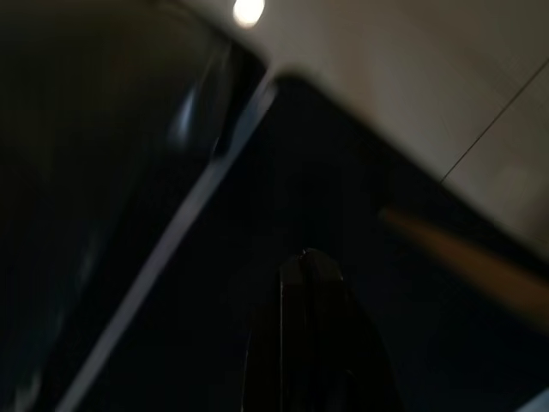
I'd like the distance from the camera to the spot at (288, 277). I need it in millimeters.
88 millimeters.
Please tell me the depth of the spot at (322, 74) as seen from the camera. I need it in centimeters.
58.8 centimeters.
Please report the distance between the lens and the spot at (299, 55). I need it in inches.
23.0 inches.
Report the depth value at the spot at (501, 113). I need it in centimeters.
58.4 centimeters.
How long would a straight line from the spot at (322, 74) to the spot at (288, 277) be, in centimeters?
55.7 centimeters.
